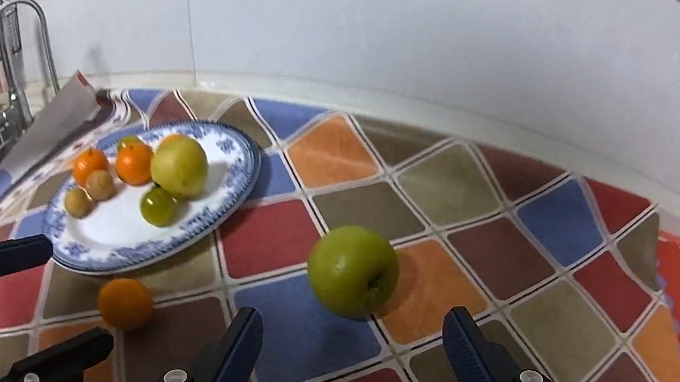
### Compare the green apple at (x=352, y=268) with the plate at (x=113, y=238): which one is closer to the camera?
The green apple

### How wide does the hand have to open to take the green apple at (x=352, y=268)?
4.6 cm

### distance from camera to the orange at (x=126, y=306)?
14.7 cm

